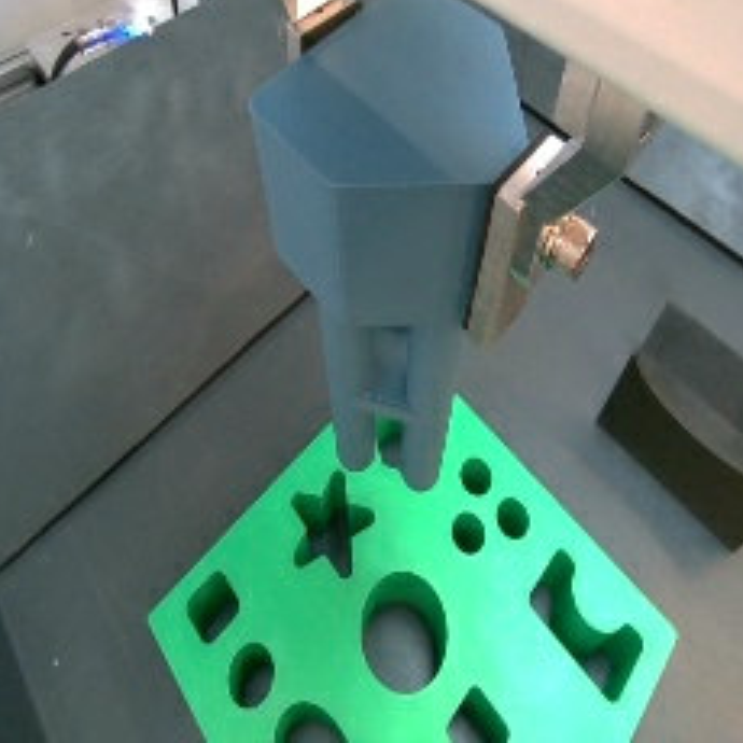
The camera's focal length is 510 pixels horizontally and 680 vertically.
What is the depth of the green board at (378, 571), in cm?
32.4
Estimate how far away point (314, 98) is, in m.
0.131
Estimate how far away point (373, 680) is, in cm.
29.1
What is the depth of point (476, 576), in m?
0.320
